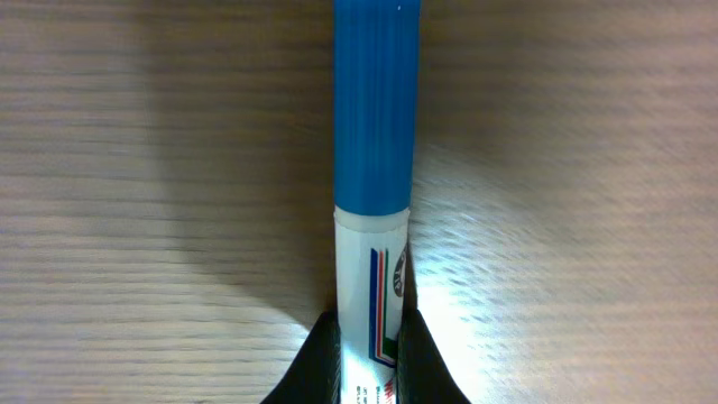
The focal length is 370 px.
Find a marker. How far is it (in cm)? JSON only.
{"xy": [375, 23], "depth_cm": 6.0}
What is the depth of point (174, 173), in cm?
7.9
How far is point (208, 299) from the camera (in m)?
0.093
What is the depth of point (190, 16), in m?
0.067
